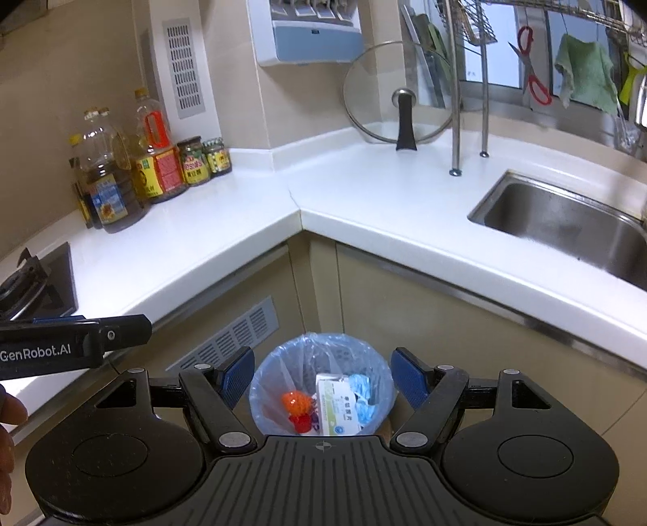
[request] Judge whether the spot at pixel (197, 231) lies more than 20 centimetres away from the camera.
A) No
B) Yes
[reply] B) Yes
[request] So how far away from us is the spot at pixel (166, 366) in this picture?
A) 41.1 centimetres
B) 20.4 centimetres
[reply] A) 41.1 centimetres
[request] Depth to the spot at pixel (443, 234), please.
A) 74.1 centimetres
B) 37.5 centimetres
C) 19.0 centimetres
[reply] B) 37.5 centimetres
